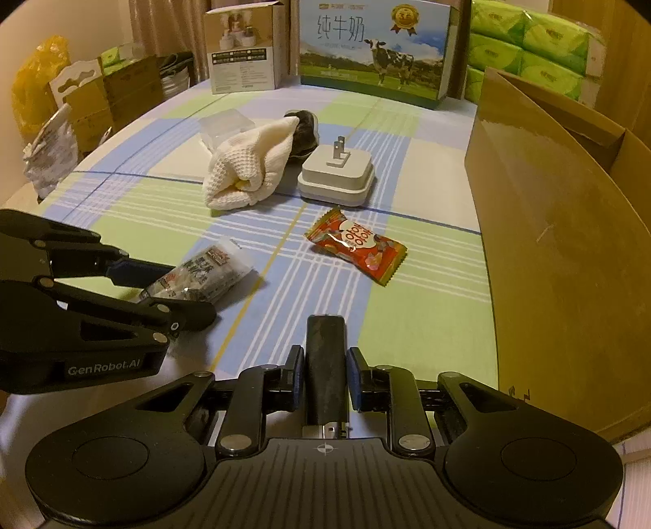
(1) If the image were flipped top to bottom before planning, on which side, left or right, would the checked cloth @ (427,309) appear?
Solution: right
(2) Which object has less sideways clearance from the picture's right border, the packet @ (204,273) or the red candy wrapper?
Solution: the red candy wrapper
(3) As the camera sees it, on which side, left or right, is the red candy wrapper free to be touched without a sideways swipe also catching the packet @ (204,273)?
Solution: right
